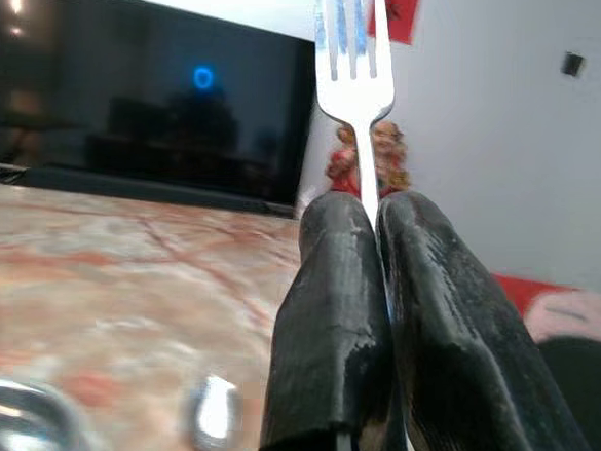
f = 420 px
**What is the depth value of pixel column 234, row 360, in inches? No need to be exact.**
about 16 in

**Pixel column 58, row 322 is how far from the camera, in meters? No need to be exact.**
about 0.41 m

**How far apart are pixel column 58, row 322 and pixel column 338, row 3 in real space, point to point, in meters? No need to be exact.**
about 0.41 m

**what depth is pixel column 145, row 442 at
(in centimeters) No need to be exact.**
about 29 cm

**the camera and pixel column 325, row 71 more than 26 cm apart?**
no

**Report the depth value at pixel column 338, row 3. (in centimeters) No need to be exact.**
about 13 cm

